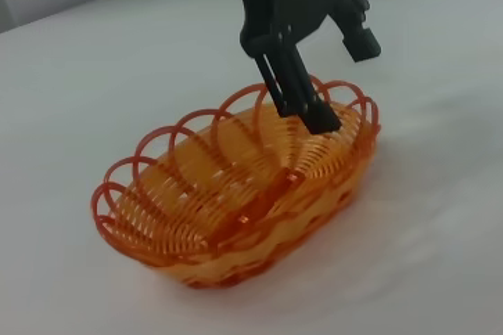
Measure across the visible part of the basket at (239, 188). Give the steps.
Physical size ≈ 16.3 cm
Edges: (112, 247), (377, 120)
Apparent size = sqrt((377 - 112)^2 + (247 - 120)^2) = 294 px
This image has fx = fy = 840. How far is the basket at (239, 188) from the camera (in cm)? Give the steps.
Depth = focal length * physical size / apparent size = 840 * 16.3 / 294 = 46.6 cm
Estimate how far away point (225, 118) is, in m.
0.53
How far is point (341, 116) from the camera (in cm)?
50.6
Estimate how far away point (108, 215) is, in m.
0.47
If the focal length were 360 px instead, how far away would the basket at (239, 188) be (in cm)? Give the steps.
Depth = focal length * physical size / apparent size = 360 * 16.3 / 294 = 20.0 cm
